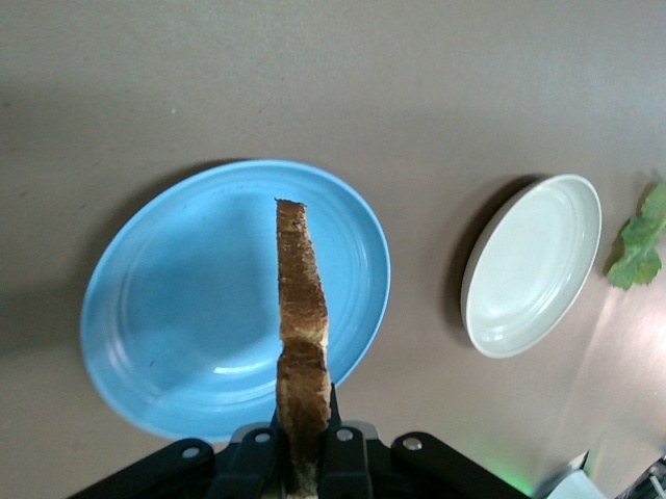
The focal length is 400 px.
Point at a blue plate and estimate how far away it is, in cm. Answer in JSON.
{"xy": [181, 345], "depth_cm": 25.4}
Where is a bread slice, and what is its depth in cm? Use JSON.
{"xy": [304, 382], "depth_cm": 11.9}
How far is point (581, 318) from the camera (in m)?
0.56
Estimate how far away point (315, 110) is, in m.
0.26
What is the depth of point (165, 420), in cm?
25.4
